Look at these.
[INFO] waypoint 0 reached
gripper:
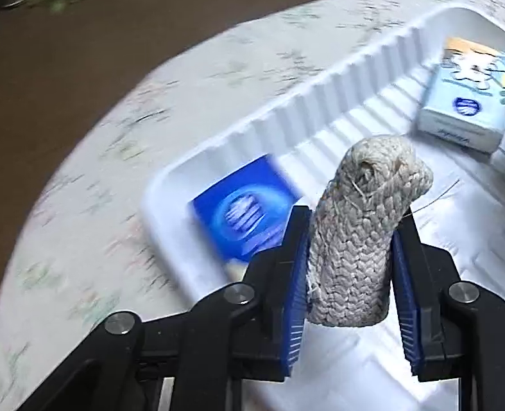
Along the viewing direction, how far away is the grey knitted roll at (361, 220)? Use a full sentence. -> From the viewpoint of this photo, the grey knitted roll at (361, 220) is 99 mm away.
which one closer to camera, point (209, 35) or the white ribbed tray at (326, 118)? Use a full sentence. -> Comparing point (209, 35) with the white ribbed tray at (326, 118), the nearer to the camera is the white ribbed tray at (326, 118).
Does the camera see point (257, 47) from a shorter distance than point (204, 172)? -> Nope.
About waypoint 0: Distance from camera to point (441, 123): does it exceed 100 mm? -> Yep.
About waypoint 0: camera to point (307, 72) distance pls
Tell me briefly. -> Looking through the camera, point (307, 72) is about 265 mm away.
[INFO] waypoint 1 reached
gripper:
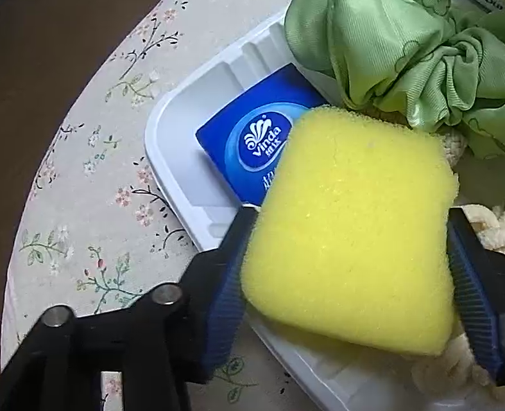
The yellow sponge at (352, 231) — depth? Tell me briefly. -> The yellow sponge at (352, 231) sits 102 mm from the camera.
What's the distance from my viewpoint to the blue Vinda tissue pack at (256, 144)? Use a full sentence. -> In this image, the depth of the blue Vinda tissue pack at (256, 144) is roughly 150 mm.
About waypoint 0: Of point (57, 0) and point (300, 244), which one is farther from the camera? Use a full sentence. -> Of point (300, 244) and point (57, 0), the one farther from the camera is point (57, 0).
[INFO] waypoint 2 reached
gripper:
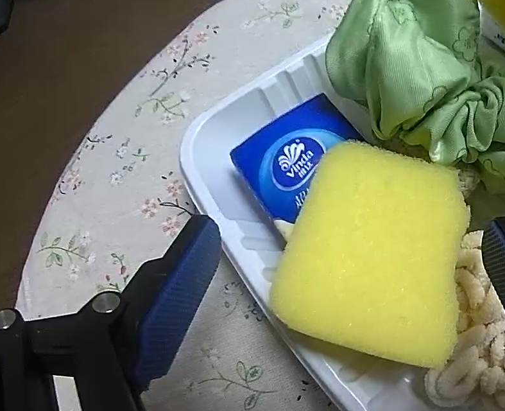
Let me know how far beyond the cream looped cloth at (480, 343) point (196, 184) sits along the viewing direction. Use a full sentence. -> Measured from the camera, point (196, 184) sits behind the cream looped cloth at (480, 343) by 53 mm.
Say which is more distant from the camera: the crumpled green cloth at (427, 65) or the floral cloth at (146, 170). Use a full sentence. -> Out of the crumpled green cloth at (427, 65) and the floral cloth at (146, 170), the one further from the camera is the floral cloth.
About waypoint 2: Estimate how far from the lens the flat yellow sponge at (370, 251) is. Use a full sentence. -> The camera sees the flat yellow sponge at (370, 251) at a depth of 113 mm.
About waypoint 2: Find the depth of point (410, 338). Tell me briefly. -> The camera sees point (410, 338) at a depth of 105 mm.
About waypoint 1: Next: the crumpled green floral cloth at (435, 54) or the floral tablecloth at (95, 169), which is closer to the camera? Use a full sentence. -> Between the crumpled green floral cloth at (435, 54) and the floral tablecloth at (95, 169), the one more in the foreground is the crumpled green floral cloth.
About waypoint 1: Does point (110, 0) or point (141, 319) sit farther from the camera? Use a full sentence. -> Of point (110, 0) and point (141, 319), the one with the larger depth is point (110, 0).
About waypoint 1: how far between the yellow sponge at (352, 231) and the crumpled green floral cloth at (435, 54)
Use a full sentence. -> The yellow sponge at (352, 231) and the crumpled green floral cloth at (435, 54) sit about 59 mm from each other.
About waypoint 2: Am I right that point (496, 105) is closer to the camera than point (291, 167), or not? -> Yep.
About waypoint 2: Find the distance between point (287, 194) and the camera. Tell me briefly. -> The depth at point (287, 194) is 158 mm.
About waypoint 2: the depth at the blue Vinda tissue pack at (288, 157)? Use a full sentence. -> The camera's distance to the blue Vinda tissue pack at (288, 157) comes out to 163 mm.
